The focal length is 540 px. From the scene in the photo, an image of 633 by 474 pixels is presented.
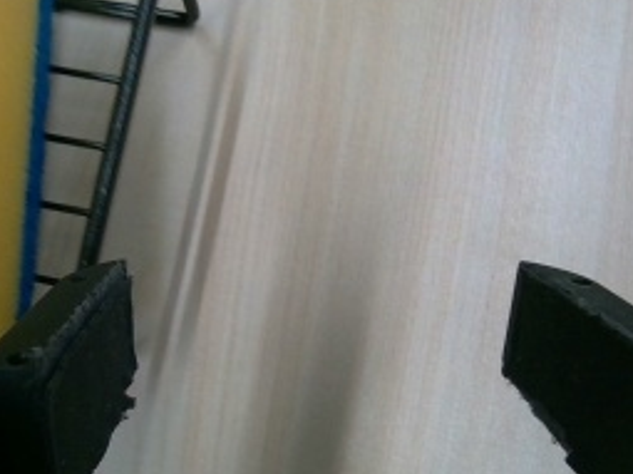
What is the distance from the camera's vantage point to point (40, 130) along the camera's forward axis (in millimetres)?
130

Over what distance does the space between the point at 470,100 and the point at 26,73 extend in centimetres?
12.5

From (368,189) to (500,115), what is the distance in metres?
0.05

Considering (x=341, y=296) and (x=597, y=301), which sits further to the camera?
(x=341, y=296)

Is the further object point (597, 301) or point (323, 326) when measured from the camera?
point (323, 326)

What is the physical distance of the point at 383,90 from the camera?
0.17 m

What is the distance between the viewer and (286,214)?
16.5 cm

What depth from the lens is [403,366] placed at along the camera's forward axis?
0.16m

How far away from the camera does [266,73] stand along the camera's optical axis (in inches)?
6.73

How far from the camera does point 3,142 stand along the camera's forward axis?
0.11m

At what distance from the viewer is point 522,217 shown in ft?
0.55

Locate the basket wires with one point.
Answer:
(122, 125)

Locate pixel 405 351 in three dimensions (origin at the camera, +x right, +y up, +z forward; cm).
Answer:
(2.6, -3.4, 16.1)

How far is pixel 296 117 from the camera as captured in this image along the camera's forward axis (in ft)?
0.56

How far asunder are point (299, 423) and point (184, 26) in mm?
129

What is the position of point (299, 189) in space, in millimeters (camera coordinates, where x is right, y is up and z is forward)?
(-6, 14, 166)

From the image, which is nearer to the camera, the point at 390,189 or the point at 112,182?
the point at 112,182

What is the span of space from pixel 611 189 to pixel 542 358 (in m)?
0.10
